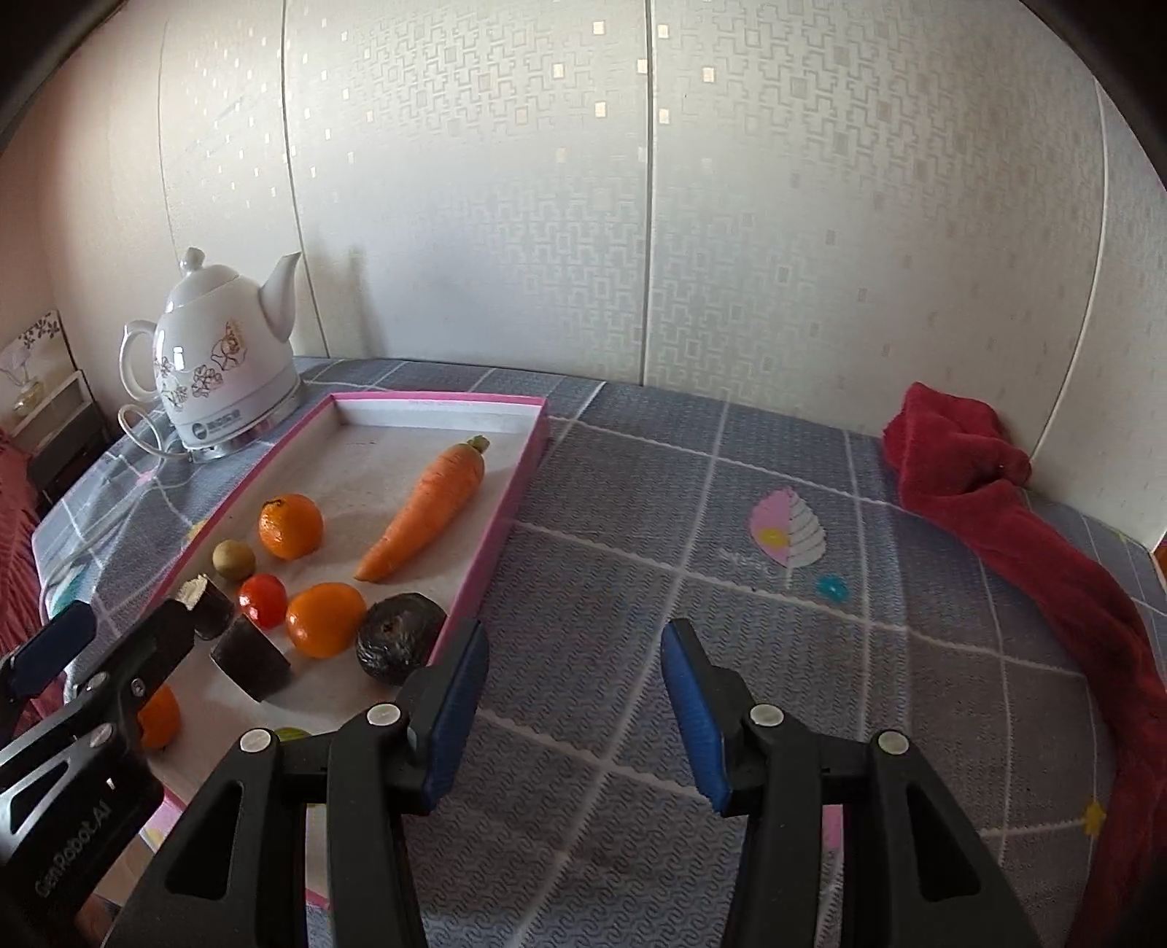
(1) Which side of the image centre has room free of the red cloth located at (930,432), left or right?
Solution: left
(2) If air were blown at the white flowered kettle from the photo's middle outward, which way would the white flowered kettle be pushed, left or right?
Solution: left
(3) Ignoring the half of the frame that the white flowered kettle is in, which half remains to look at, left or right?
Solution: right
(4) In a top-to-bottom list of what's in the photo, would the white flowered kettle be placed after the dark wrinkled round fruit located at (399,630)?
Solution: no
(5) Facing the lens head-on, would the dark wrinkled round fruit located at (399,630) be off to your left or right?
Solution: right
